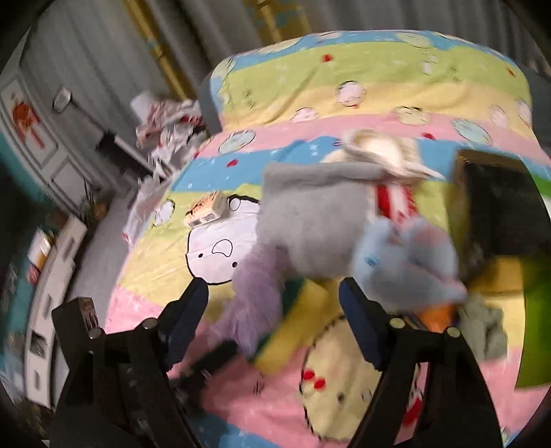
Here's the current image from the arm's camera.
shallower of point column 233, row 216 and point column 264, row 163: Point column 233, row 216
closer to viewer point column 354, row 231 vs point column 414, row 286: Point column 414, row 286
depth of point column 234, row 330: 158 millimetres
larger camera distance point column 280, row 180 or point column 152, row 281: Point column 152, row 281
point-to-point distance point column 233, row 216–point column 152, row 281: 177 millimetres
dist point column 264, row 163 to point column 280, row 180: 190 millimetres
